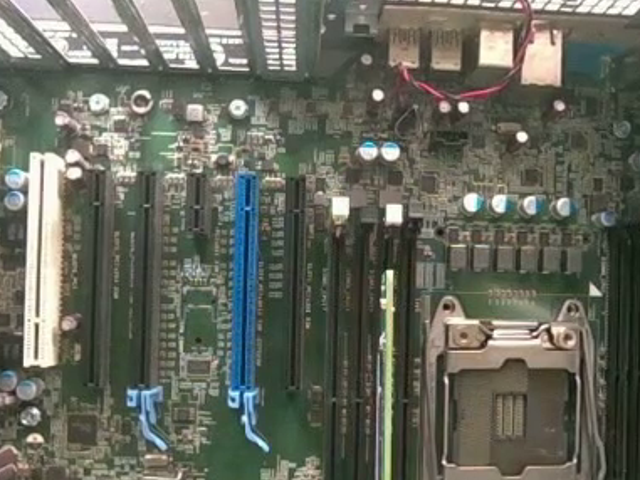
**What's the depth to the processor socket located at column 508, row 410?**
280 millimeters

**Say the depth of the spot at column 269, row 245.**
285 millimeters

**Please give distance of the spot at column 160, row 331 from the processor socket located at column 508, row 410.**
153 millimeters

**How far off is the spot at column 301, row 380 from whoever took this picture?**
278 millimeters

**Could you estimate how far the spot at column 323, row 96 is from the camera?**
292 millimeters

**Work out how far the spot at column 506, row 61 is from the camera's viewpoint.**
267 millimeters

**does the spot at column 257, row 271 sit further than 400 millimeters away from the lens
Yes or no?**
no

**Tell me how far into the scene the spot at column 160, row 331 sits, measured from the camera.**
281 millimeters

